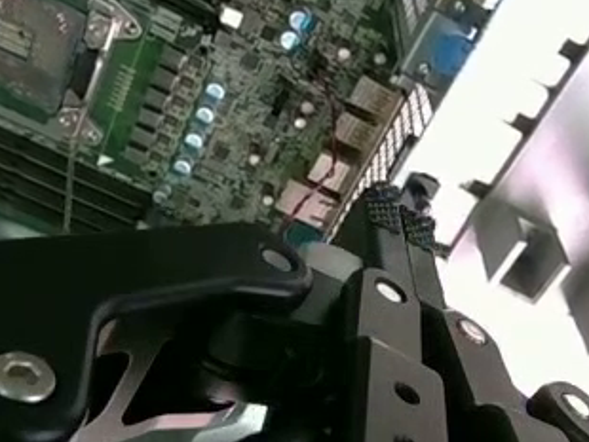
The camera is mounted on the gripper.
**Question:** Find the distance between the surface at (491, 222) and the surface at (227, 355). Answer in metres. Reply in plain English.
**Answer:** From the surface at (491, 222) to the surface at (227, 355) it is 0.303m.

**Question:** Find the distance between the surface at (432, 55) and the surface at (204, 425). Answer in metres. Reply in plain English.
**Answer:** From the surface at (432, 55) to the surface at (204, 425) it is 0.154m.

**Question:** Find the distance between the surface at (462, 192) and the surface at (272, 86). Answer in metres. Reply in plain English.
**Answer:** From the surface at (462, 192) to the surface at (272, 86) it is 0.113m.

**Question:** Tell me the distance from the camera to the surface at (204, 425). Answer in metres. Reply in plain English.
**Answer:** The distance between the lens and the surface at (204, 425) is 0.106m.

**Question:** The surface at (462, 192) is it farther from camera than the surface at (432, 55)? Write 1 for yes and 0 for no.
**Answer:** 1

**Question:** Does the surface at (284, 203) appear deeper in the image than the surface at (227, 355)? Write 1 for yes and 0 for no.
**Answer:** 1

**Question:** the depth at the surface at (272, 86) (metres)? Reply in plain English.
**Answer:** The scene depth at the surface at (272, 86) is 0.349m.

